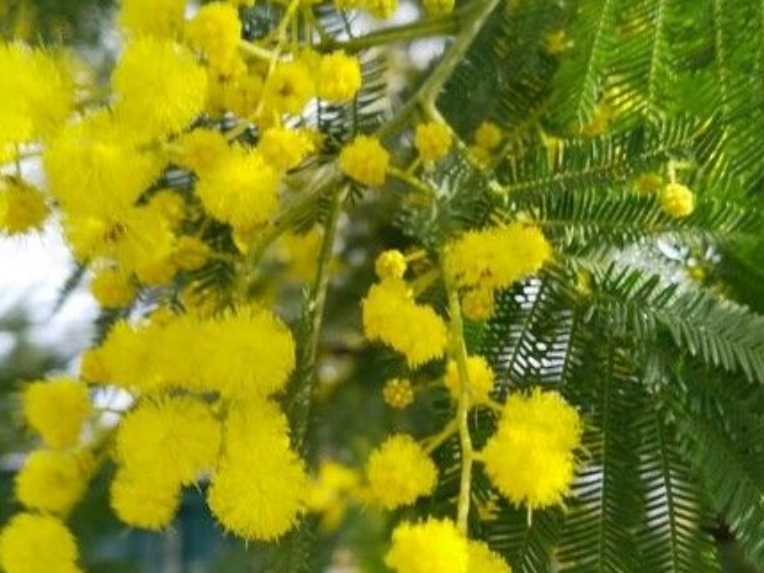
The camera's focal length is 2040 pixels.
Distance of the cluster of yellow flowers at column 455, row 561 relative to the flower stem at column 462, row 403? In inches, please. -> Just about 0.9 inches.
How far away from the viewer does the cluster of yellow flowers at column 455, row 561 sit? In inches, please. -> The camera is 9.5 inches from the cluster of yellow flowers at column 455, row 561.
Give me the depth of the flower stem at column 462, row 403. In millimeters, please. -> About 256 millimeters from the camera.
